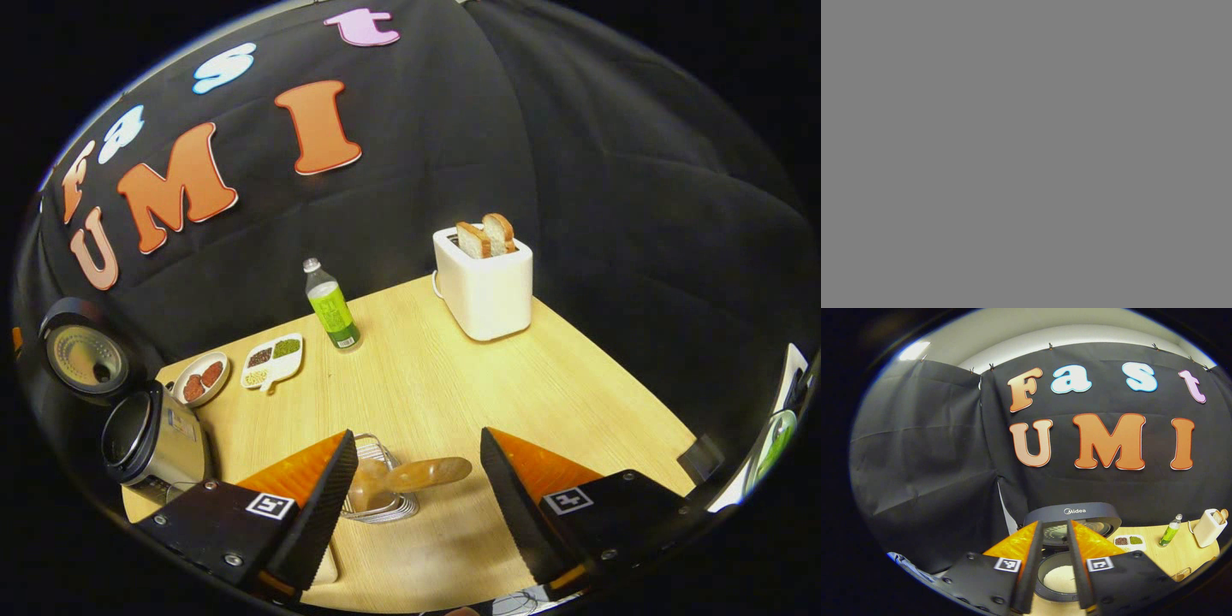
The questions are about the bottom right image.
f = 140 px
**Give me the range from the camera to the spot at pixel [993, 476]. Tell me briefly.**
The spot at pixel [993, 476] sits 1081 millimeters from the camera.

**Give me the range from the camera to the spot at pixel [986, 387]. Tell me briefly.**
The spot at pixel [986, 387] sits 989 millimeters from the camera.

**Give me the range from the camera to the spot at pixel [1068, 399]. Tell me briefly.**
The spot at pixel [1068, 399] sits 651 millimeters from the camera.

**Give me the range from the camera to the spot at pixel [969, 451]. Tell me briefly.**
The spot at pixel [969, 451] sits 926 millimeters from the camera.

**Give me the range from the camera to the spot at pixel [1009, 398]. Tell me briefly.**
The spot at pixel [1009, 398] sits 895 millimeters from the camera.

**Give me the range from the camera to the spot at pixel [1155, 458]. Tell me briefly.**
The spot at pixel [1155, 458] sits 429 millimeters from the camera.

